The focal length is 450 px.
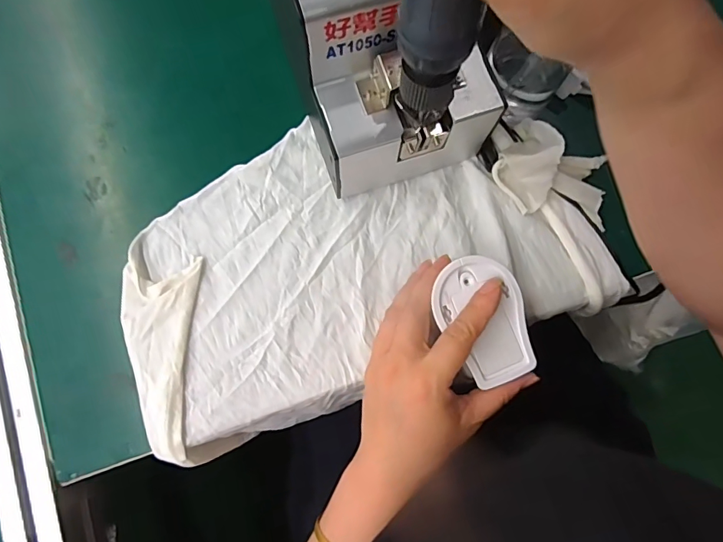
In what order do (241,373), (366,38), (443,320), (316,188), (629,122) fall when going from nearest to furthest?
(629,122) → (366,38) → (443,320) → (241,373) → (316,188)

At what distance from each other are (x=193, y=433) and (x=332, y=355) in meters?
0.118

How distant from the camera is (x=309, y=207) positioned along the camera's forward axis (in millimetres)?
381

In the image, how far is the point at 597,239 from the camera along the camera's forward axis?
0.369m

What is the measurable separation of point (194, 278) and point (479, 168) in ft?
0.823

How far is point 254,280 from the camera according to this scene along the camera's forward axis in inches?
14.37

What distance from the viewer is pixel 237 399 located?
0.342 meters

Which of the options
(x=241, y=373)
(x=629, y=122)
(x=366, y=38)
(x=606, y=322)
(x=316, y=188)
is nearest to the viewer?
(x=629, y=122)

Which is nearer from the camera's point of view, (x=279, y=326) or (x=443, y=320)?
(x=443, y=320)

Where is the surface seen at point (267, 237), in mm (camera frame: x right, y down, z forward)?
(-76, -27, 370)

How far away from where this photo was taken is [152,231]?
37.0 centimetres

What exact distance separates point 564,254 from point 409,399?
0.185 metres

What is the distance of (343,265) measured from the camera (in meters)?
0.368

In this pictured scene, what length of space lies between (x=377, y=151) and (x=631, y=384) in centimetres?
97.6

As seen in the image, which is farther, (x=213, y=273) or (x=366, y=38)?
(x=213, y=273)

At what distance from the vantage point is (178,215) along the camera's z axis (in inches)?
14.66

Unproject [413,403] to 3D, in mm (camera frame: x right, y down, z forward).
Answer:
(33, 84, 287)

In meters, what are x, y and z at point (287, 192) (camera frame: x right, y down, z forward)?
(-0.062, -0.066, 0.381)

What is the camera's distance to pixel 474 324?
29.6 centimetres

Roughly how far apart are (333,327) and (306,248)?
0.225ft

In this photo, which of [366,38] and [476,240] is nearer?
[366,38]

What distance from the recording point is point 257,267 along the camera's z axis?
1.200 ft

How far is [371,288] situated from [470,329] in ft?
0.319
